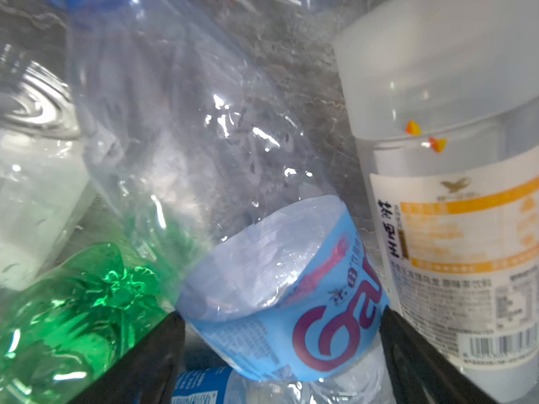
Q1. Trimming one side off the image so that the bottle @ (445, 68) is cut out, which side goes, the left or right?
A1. Right.

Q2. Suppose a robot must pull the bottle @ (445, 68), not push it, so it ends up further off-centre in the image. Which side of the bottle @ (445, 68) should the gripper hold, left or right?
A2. Right.

